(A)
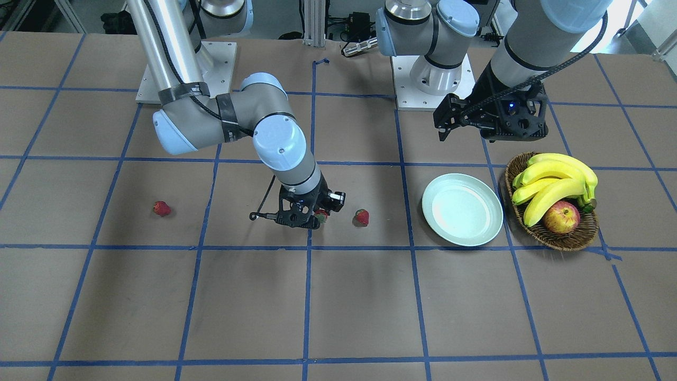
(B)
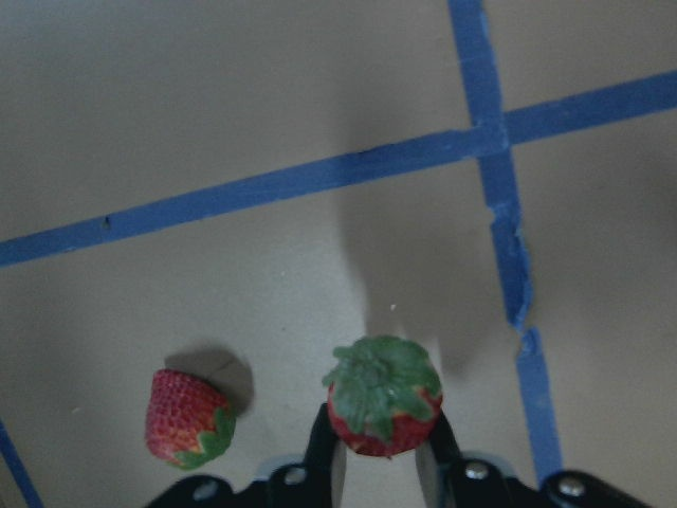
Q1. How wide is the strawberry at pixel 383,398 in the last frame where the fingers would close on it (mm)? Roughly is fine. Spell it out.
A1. Thirty-two millimetres

